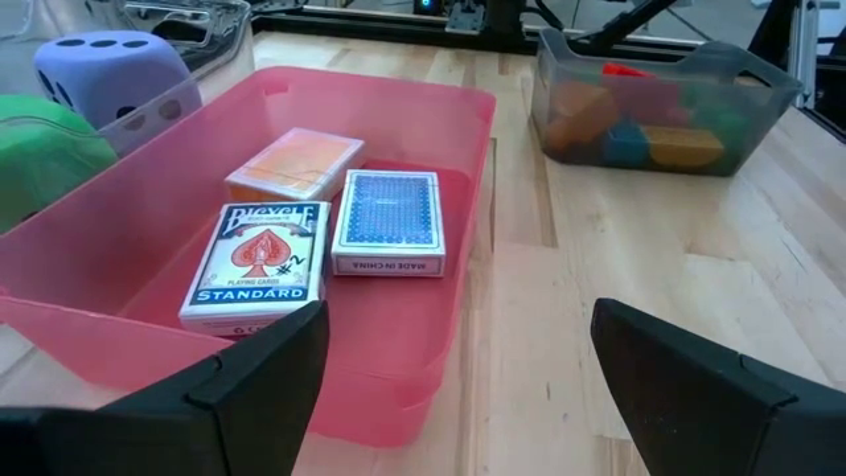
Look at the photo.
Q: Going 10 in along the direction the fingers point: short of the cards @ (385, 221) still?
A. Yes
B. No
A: B
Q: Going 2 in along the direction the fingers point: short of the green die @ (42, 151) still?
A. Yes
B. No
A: A
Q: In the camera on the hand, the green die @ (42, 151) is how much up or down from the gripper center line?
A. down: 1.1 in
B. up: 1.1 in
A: B
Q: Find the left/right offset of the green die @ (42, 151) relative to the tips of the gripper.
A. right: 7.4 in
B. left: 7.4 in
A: B
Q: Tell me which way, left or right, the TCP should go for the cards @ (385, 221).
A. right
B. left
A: B
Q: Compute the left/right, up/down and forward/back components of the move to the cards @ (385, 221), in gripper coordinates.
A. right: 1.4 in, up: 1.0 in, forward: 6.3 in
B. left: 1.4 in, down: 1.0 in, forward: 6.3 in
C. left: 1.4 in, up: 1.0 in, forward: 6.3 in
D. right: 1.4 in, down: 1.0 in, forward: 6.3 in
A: B
